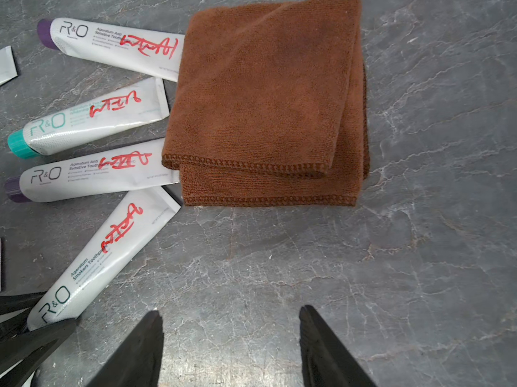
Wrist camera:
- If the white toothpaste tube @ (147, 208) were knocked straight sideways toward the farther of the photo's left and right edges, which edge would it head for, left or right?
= right
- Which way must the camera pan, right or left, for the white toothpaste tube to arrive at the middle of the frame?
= left
